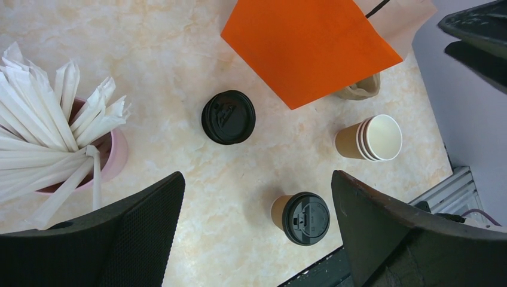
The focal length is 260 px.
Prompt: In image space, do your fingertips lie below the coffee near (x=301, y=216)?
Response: No.

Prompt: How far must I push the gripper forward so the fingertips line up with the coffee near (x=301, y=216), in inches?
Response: ~4 inches.

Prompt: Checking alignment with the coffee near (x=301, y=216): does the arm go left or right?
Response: Right.

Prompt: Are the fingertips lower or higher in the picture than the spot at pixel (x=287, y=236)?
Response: Higher.

